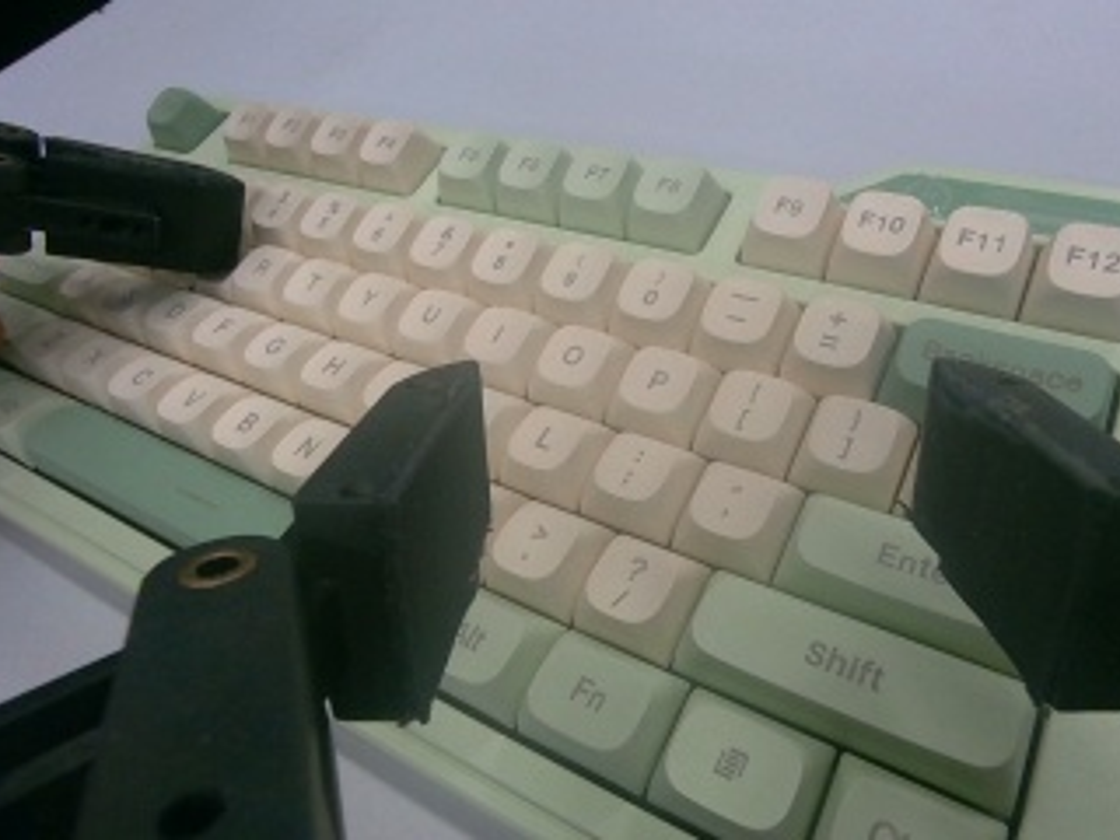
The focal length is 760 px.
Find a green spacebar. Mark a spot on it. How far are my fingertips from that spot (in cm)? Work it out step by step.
Where the fingertips would meet: at (709, 477), depth ~ 11.2 cm
Green spacebar: at (183, 498), depth ~ 15.3 cm
Forward = object depth - fingertip depth = 15.3 - 11.2 = 4.1 cm
Right of the fingertips ~ -10.3 cm
Down from the fingertips ~ 0.7 cm
Distance = sqrt(forward**2 + right**2 + down**2) = sqrt(4.1**2 + (-10.3)**2 + 0.7**2) = 11.1 cm
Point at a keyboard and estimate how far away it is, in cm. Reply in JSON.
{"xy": [729, 673], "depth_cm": 11.3}
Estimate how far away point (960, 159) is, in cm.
21.2
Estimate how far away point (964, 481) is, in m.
0.086
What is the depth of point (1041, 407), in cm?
8.2
